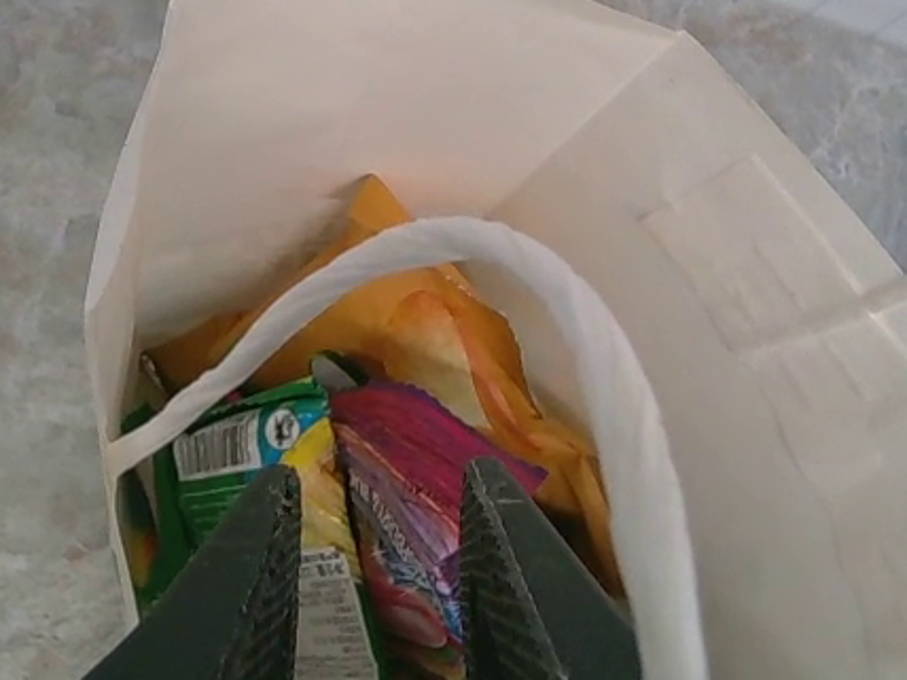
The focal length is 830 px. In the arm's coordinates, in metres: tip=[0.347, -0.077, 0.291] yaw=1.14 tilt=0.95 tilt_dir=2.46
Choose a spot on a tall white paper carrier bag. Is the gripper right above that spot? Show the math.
Tall white paper carrier bag: at (708, 314)
Going straight down, the gripper lands at: (159, 573)
Offset right in the picture ≈ 0.105 m
Offset up in the picture ≈ 0.052 m
Picture right, in the arm's axes = (cos(yaw), sin(yaw)) = (cos(1.14), sin(1.14)) = (0.418, 0.909)
Picture up, in the arm's axes = (-sin(yaw), cos(yaw)) = (-0.909, 0.418)
Move = offset right × picture right + offset up × picture up = 0.105 × (0.418, 0.909) + 0.052 × (-0.909, 0.418) = (-0.003, 0.117) m
Goal = tip + move = (0.347, -0.077) + (-0.003, 0.117) = (0.344, 0.040) m
Distance to move = √((-0.003)² + 0.117²) = 0.117 m
Lined up (within 0.02 m)? 0.117 ≥ 0.02, so no
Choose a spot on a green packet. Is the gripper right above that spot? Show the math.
Green packet: at (200, 473)
Going straight down, the gripper lands at: (159, 573)
Offset right in the picture ≈ -0.001 m
Offset up in the picture ≈ 0.025 m
Picture right, in the arm's axes = (cos(yaw), sin(yaw)) = (cos(1.14), sin(1.14)) = (0.418, 0.909)
Picture up, in the arm's axes = (-sin(yaw), cos(yaw)) = (-0.909, 0.418)
Move = offset right × picture right + offset up × picture up = -0.001 × (0.418, 0.909) + 0.025 × (-0.909, 0.418) = (-0.023, 0.010) m
Goal = tip + move = (0.347, -0.077) + (-0.023, 0.010) = (0.324, -0.067) m
Distance to move = √((-0.023)² + 0.010²) = 0.025 m
Lined up (within 0.02 m)? 0.025 ≥ 0.02, so no
